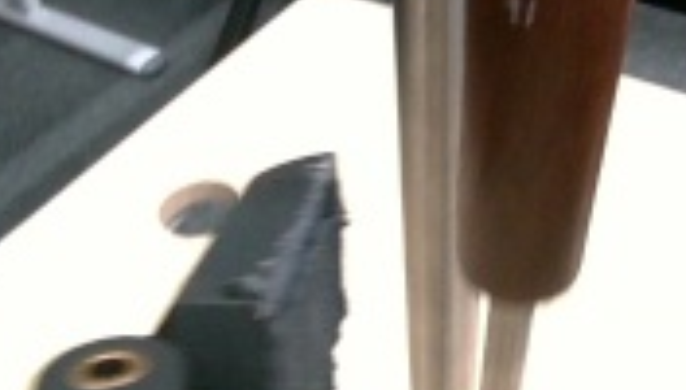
Looking through the camera, the point at (107,60) is about 1.8 m away.
Looking through the camera, the point at (664,99) is about 0.6 m away.
Looking through the camera, the point at (44,154) is about 1.6 m away.
Looking through the camera, the point at (79,37) is about 1.8 m away.
Looking through the camera, the point at (99,267) is about 0.5 m away.
Looking through the camera, the point at (99,126) is about 1.6 m away.
The segment joining the point at (99,126) and the point at (99,267) has a length of 1.2 m.
